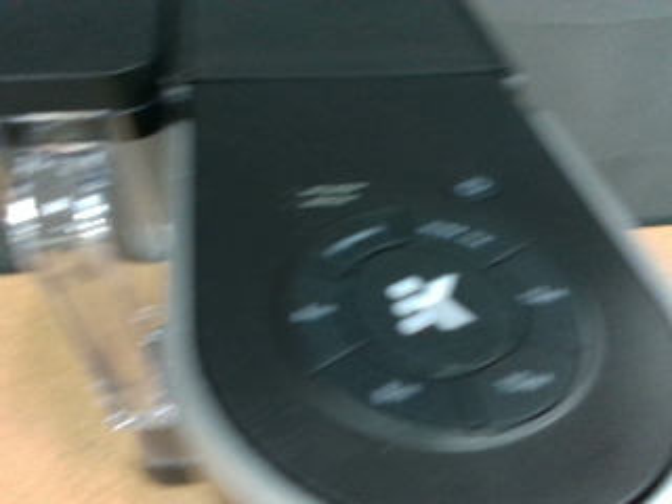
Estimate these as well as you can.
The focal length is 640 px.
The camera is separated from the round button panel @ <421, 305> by 14.4 centimeters.
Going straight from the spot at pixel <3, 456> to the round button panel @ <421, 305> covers 40.7 centimeters.
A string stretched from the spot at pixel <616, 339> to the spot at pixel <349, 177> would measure 7.9 centimeters.
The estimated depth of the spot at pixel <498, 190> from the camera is 17.6 centimeters.
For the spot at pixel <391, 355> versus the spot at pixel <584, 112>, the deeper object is the spot at pixel <584, 112>.
